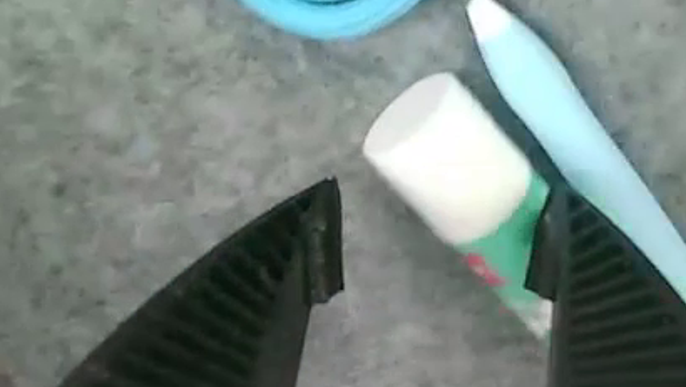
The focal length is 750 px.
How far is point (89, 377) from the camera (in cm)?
8.6
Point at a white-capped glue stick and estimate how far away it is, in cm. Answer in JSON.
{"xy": [437, 148], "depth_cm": 12.6}
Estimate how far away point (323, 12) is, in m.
0.12
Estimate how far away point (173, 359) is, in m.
0.09
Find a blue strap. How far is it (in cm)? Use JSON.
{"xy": [318, 0], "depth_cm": 12.3}
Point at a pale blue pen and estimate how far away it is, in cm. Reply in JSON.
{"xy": [531, 79], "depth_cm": 12.8}
